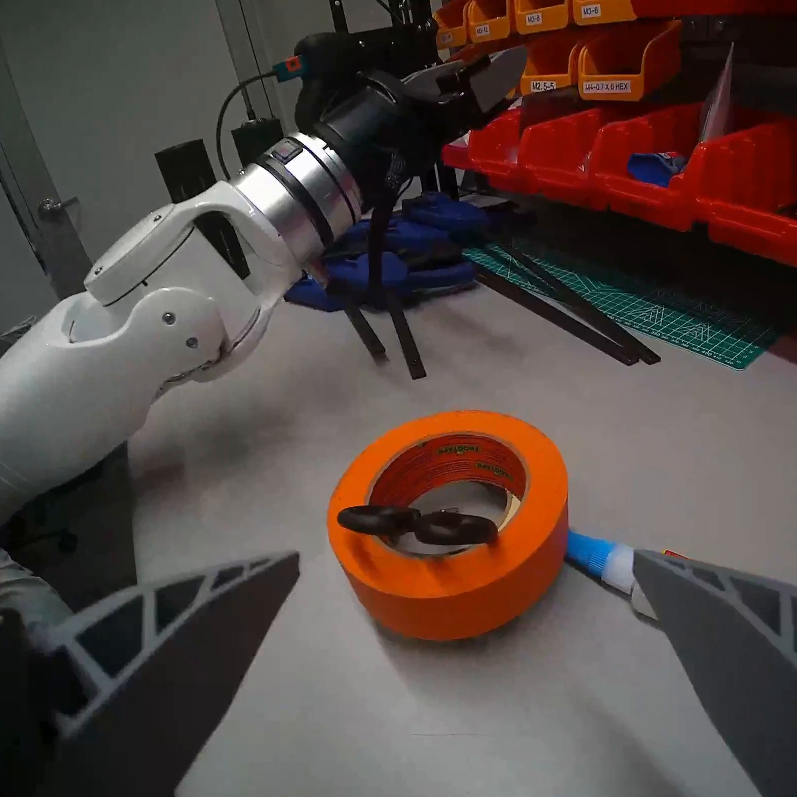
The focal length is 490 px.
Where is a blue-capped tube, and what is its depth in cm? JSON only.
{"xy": [594, 554], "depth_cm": 24.5}
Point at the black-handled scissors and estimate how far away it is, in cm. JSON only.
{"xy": [414, 526], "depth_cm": 19.5}
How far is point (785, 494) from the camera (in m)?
0.27
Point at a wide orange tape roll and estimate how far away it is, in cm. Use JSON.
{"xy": [451, 591], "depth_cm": 19.1}
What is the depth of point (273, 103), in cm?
191.6
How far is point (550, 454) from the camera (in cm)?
24.1
